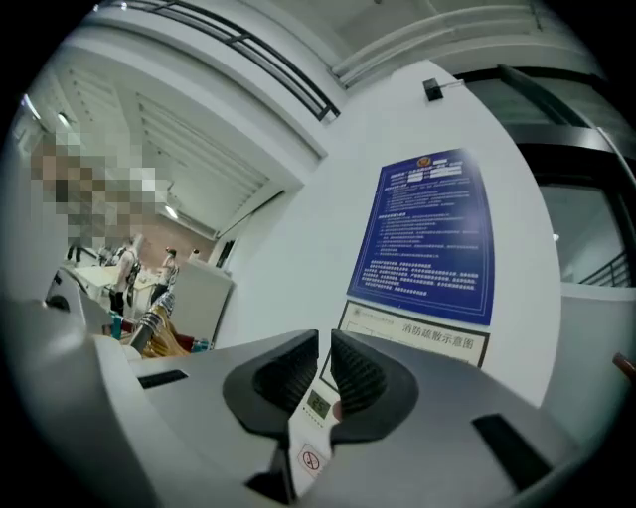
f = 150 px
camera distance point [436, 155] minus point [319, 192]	-418 millimetres
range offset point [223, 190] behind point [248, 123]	1291 millimetres
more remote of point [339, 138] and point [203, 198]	point [203, 198]
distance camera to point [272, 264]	767 millimetres
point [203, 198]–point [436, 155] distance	3483 millimetres
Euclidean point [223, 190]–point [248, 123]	1695 millimetres
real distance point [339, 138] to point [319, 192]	645 millimetres
